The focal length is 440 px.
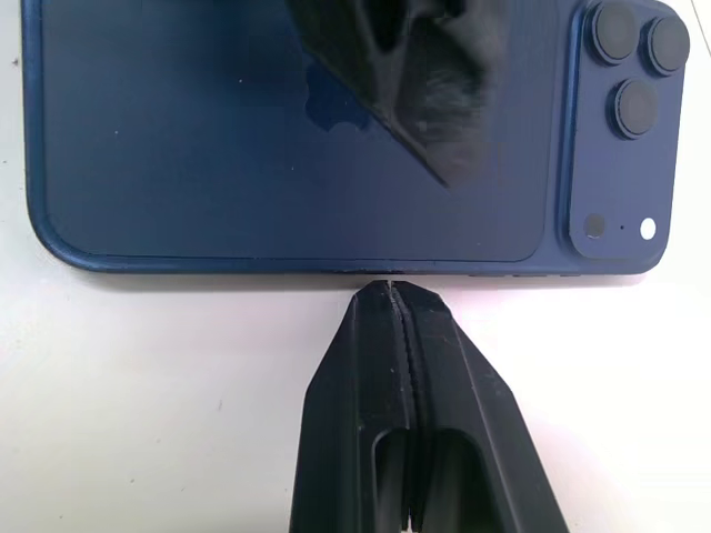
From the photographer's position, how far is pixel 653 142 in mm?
131

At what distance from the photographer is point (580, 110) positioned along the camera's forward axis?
123 mm

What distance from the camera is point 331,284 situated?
101 mm

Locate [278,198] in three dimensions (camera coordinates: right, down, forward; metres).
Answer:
(-0.015, -0.014, 0.095)

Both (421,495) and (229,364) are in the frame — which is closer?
(421,495)

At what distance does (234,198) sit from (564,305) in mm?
105

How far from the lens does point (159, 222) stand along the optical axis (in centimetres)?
9.2

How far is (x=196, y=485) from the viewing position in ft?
0.311

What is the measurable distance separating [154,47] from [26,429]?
8.2 centimetres

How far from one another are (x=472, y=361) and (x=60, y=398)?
83 millimetres

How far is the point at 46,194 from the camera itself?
3.45 inches

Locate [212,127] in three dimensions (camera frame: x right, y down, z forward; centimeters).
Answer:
(-2.8, -2.8, 8.9)

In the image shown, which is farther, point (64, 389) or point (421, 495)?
point (64, 389)

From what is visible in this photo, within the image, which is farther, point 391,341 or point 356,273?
point 356,273

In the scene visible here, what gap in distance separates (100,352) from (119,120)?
48mm

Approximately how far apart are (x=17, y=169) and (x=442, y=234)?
0.094m

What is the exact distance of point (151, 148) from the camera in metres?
0.088

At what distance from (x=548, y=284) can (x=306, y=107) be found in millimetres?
93

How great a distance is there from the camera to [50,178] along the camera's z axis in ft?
0.286

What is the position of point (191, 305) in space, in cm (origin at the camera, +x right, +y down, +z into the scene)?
(-3.5, 0.9, 9.8)

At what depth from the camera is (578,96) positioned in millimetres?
123
